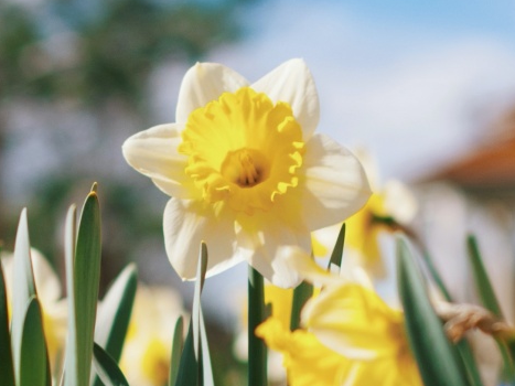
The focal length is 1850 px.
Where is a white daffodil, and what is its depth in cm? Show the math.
Pixel: (247, 170)
Endpoints: (175, 120), (326, 225)
Span in pixels = √((326 - 175)² + (225 - 120)²) = 184 px
Real span ≈ 7.0 cm
Distance from the camera = focal length · real span / span in pixels = 1850 · 7.0 / 184 = 70.4 cm
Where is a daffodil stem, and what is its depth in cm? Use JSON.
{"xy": [255, 342], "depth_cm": 74.0}
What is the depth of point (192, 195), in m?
0.719
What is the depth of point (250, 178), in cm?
71.2
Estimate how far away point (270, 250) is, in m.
0.712
